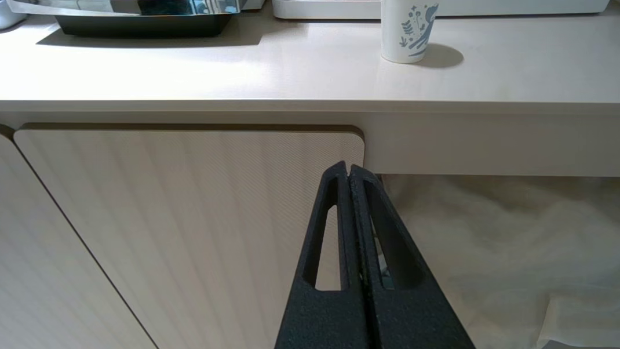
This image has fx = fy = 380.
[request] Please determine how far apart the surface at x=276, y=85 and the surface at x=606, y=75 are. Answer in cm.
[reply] ~37.6 cm
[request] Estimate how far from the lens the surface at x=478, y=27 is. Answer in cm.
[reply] Somewhere near 54.0 cm.
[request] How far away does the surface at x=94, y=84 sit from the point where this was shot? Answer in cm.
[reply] Its depth is about 43.3 cm.
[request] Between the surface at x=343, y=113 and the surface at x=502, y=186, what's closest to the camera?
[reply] The surface at x=343, y=113 is the nearer one.
